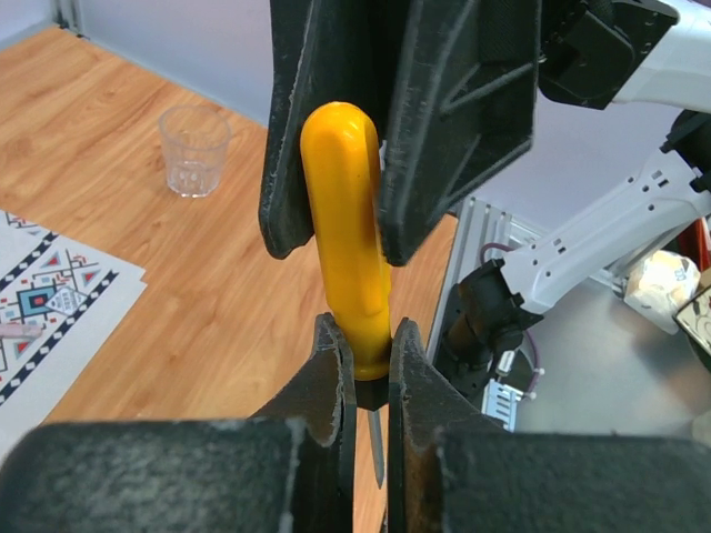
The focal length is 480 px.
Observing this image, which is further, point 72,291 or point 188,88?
point 188,88

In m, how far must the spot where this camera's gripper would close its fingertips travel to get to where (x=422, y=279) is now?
0.541

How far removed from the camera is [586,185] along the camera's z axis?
29.54 inches

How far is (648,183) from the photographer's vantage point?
0.412 meters

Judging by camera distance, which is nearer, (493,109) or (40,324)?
(493,109)

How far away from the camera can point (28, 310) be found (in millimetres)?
489

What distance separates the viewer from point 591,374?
662 millimetres

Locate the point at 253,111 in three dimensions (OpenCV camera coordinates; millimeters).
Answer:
(-173, -264, 830)

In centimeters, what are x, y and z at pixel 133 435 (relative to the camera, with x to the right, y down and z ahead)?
(-1.5, 1.2, 3.4)

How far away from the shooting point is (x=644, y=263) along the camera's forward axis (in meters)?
0.789

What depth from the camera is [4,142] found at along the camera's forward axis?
1.982 ft

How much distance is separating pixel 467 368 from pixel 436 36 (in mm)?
531

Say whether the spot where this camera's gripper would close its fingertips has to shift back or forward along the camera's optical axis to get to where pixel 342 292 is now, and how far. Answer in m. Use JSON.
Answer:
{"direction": "back", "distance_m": 0.036}

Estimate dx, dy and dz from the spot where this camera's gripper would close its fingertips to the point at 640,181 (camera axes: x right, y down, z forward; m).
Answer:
(0.250, -0.095, 0.268)

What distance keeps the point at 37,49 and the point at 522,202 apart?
78.8cm

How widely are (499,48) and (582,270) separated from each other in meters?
0.379

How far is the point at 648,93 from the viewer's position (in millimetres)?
275

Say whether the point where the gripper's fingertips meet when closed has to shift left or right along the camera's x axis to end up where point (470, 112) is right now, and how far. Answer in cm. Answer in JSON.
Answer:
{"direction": "right", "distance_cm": 2.6}

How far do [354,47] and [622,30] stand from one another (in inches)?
6.65

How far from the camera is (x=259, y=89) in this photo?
797mm

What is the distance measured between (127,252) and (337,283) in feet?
1.707

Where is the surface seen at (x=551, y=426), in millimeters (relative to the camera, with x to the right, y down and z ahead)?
(247, 203, 590)

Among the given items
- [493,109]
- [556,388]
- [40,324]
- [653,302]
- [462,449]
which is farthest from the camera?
[653,302]

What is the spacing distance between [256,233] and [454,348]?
29.6 cm

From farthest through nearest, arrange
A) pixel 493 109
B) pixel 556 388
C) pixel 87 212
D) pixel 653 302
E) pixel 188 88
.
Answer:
pixel 188 88 → pixel 653 302 → pixel 556 388 → pixel 87 212 → pixel 493 109

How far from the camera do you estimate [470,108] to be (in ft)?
0.422

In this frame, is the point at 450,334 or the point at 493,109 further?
the point at 450,334
